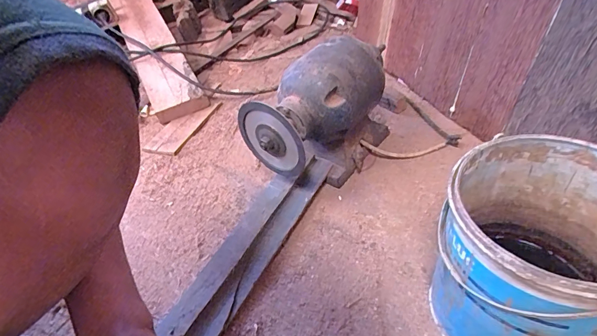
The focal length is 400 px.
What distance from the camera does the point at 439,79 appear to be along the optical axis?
79.8cm

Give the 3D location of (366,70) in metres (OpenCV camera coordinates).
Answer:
(0.100, -0.144, 0.592)

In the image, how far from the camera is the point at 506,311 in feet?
1.112

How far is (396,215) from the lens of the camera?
0.593 m

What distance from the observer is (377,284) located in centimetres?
50.9

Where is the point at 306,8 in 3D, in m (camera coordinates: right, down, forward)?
(0.027, -0.534, 1.337)

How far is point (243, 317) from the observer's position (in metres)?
0.488

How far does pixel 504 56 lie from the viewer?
624mm

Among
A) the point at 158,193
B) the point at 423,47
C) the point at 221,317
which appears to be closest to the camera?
the point at 221,317

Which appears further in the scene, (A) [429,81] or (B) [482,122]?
(A) [429,81]

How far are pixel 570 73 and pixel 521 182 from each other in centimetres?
21.1

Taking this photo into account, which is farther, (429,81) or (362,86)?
(429,81)

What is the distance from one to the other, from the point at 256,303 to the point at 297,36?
820mm

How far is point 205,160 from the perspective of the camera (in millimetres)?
742

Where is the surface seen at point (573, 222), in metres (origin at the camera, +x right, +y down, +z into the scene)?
(0.314, 0.063, 0.457)

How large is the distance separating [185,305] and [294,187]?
0.747ft

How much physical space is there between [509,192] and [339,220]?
0.232 metres

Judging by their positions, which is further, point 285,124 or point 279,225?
point 279,225

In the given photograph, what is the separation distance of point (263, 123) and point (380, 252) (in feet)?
0.781

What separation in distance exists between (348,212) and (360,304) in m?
0.156

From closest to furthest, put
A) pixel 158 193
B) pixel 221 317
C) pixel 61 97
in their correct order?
pixel 61 97 < pixel 221 317 < pixel 158 193

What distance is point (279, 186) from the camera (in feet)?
2.039

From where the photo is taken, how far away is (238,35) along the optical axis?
3.906ft
